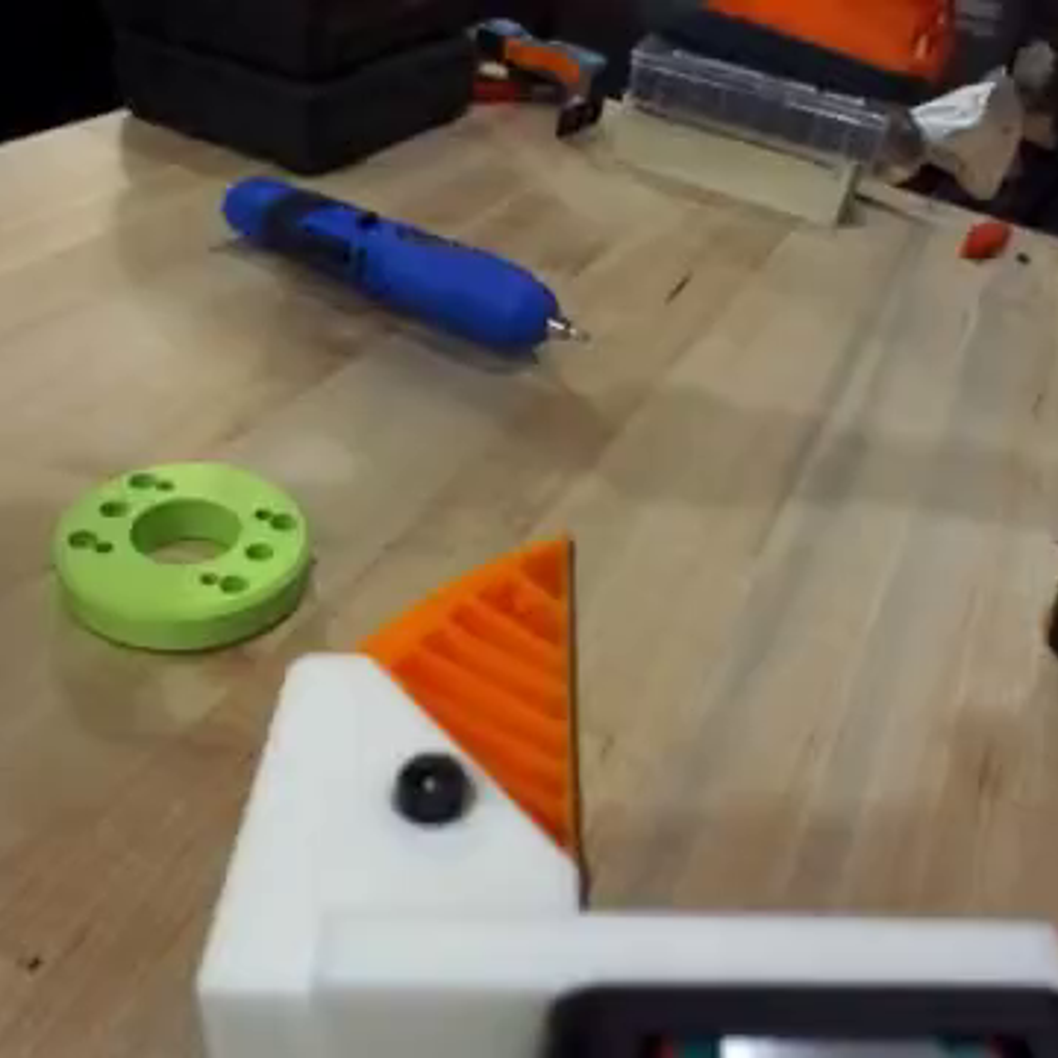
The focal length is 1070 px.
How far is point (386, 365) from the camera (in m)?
0.547
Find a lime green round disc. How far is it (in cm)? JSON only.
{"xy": [183, 542], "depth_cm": 41.3}
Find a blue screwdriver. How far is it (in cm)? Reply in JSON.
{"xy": [433, 277], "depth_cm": 55.9}
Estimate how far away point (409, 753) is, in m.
0.135
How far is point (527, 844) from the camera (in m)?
0.124
